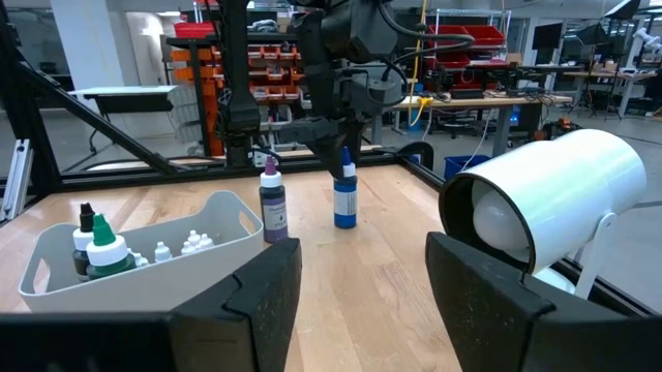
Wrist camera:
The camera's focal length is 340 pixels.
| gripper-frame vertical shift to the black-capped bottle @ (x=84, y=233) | 79 mm down |
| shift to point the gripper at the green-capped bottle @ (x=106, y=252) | 194 mm to the left, 88 mm down |
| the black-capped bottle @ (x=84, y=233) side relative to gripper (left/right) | Left |
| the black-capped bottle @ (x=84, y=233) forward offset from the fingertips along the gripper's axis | 152 mm |
